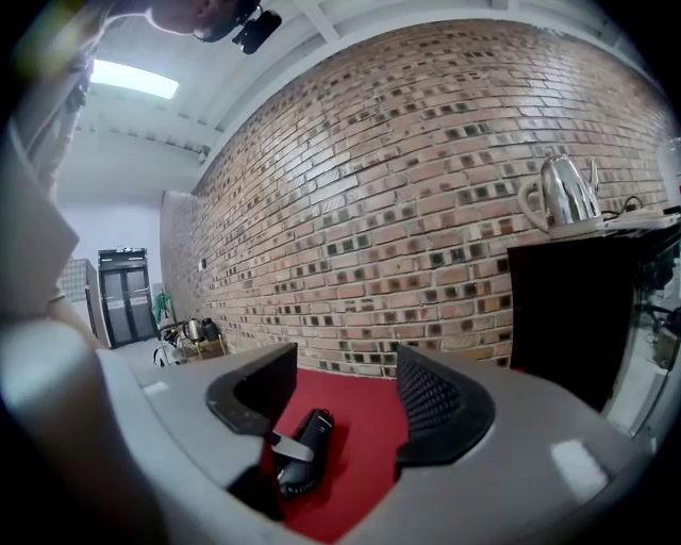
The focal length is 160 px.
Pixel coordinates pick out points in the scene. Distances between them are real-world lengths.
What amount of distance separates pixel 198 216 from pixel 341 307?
1902 mm

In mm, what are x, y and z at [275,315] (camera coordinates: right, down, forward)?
(-381, 253, 856)

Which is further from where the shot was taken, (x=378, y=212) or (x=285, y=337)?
(x=285, y=337)

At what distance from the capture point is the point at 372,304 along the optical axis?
1.946 ft

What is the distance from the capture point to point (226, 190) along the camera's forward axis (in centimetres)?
104.4

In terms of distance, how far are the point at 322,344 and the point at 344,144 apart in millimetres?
907

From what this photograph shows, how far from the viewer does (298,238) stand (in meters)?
0.727

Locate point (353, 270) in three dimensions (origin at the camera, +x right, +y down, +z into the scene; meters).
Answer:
(0.045, -0.001, 0.616)

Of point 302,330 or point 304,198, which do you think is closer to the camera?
point 304,198

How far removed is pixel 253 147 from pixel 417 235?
118.7 centimetres

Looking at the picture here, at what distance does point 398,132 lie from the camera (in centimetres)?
48.2

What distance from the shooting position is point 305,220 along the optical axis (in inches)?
27.53

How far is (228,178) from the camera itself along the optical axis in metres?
1.028

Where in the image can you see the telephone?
(301, 446)

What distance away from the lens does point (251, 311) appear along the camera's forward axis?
38.03 inches

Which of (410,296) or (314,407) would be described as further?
(410,296)

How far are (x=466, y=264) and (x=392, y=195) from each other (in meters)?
0.342

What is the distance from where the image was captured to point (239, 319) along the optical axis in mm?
1059
